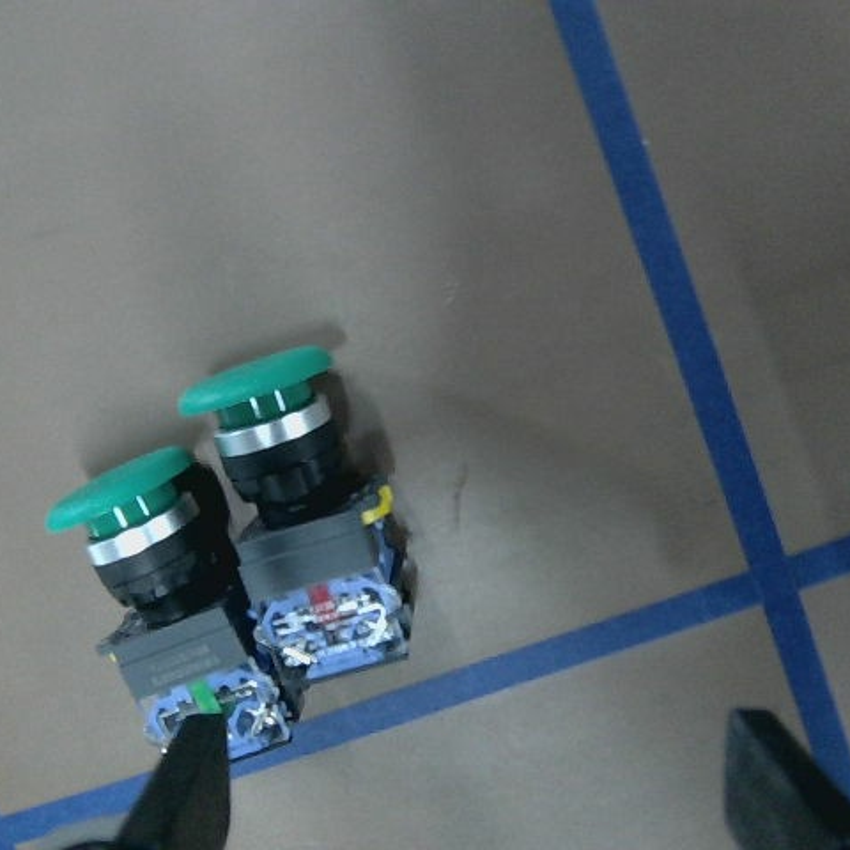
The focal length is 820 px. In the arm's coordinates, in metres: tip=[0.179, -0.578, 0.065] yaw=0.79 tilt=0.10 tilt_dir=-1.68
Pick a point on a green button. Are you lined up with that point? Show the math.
Green button: at (135, 491)
Where the gripper would land: (481, 597)
Offset right in the image ≈ -0.082 m
Offset up in the image ≈ 0.037 m
Image right, in the arm's axes = (cos(yaw), sin(yaw)) = (cos(0.79), sin(0.79)) = (0.704, 0.710)
Image up, in the arm's axes = (-sin(yaw), cos(yaw)) = (-0.710, 0.704)
Move = offset right * image right + offset up * image up = -0.082 * (0.704, 0.710) + 0.037 * (-0.710, 0.704) = (-0.084, -0.032) m
Target = tip + move = (0.179, -0.578) + (-0.084, -0.032) = (0.095, -0.610) m
Length of the move = sqrt((-0.084)^2 + (-0.032)^2) = 0.090 m
Lined up (within 0.02 m)? 0.090 >= 0.02, so no
